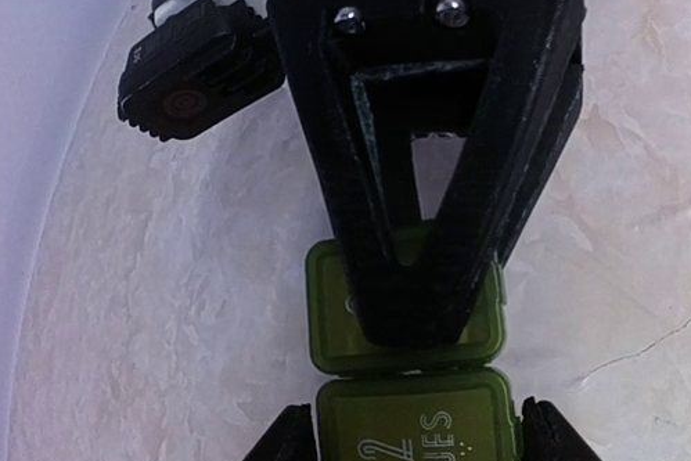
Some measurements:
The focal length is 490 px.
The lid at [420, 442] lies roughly 0.6 inches from the fingertips.
